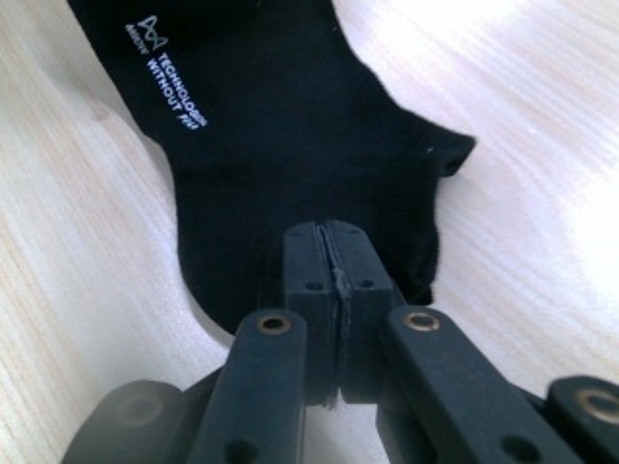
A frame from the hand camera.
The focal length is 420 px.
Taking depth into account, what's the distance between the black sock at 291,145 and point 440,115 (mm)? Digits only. 67
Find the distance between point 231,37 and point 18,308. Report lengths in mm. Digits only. 122
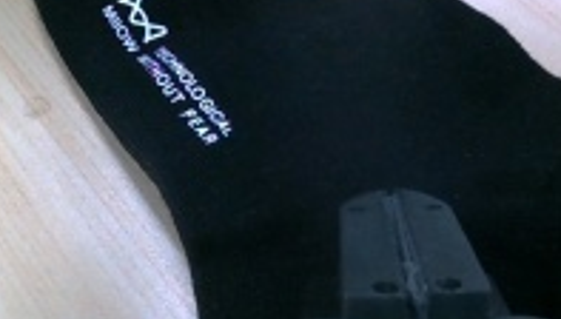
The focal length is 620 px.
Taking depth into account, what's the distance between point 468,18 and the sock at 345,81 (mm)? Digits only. 35
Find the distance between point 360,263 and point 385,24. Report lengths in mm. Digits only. 76
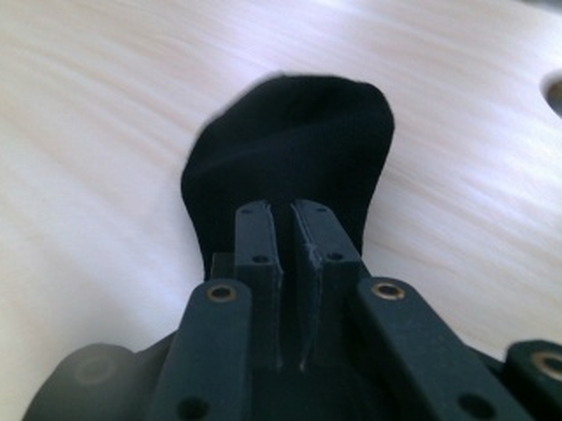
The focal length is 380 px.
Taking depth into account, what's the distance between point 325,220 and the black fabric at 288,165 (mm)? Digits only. 41
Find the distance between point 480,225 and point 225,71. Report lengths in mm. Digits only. 153
